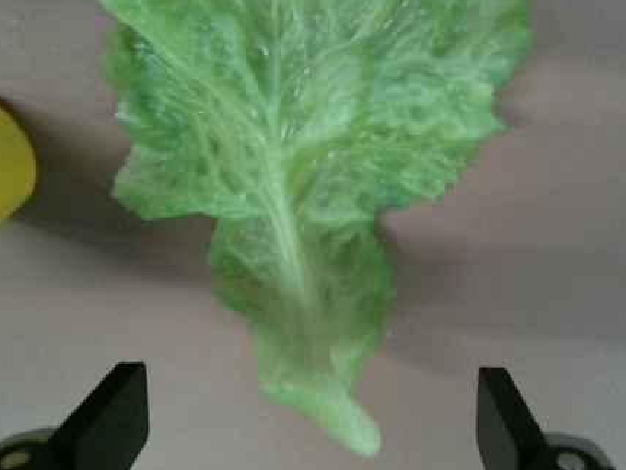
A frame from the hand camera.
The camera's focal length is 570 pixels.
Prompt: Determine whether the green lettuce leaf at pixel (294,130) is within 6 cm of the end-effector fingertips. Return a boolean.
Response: False

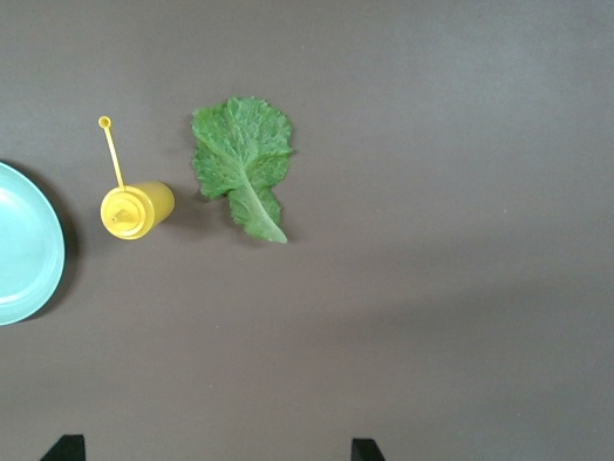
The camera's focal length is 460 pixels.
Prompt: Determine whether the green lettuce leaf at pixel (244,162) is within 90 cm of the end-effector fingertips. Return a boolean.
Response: True

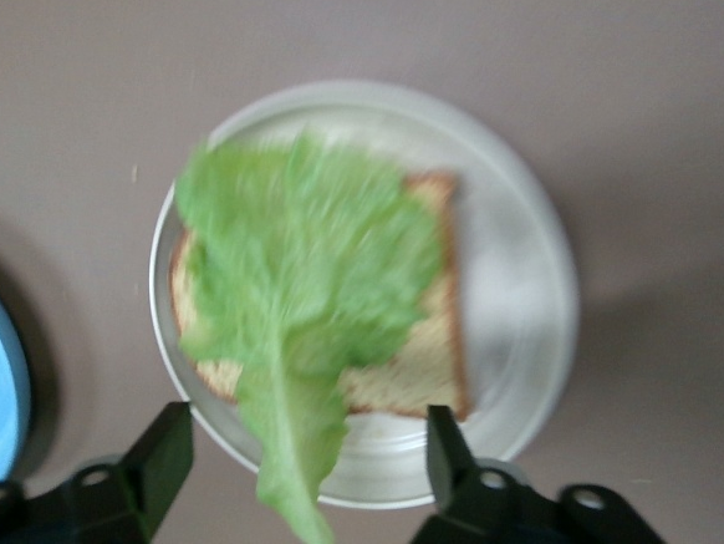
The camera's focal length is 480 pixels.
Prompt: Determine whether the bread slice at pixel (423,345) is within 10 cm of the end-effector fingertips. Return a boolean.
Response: True

